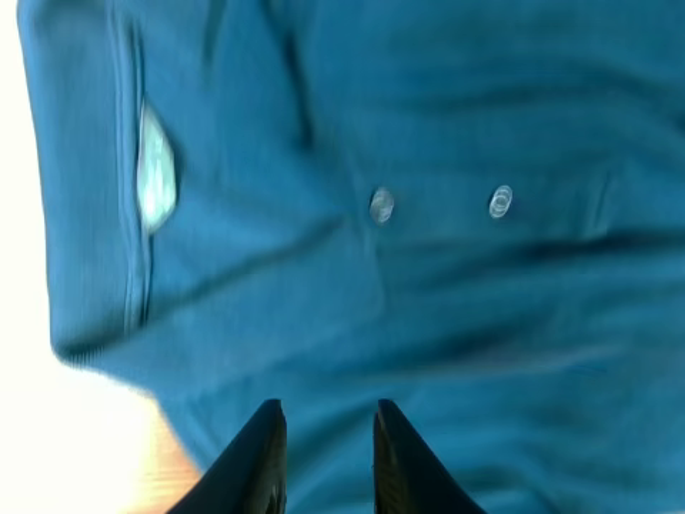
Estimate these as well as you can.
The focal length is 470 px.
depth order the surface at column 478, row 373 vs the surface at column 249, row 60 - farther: The surface at column 478, row 373
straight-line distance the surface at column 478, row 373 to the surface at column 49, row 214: 9 in
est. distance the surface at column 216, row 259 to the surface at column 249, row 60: 3 in
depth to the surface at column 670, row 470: 13 in
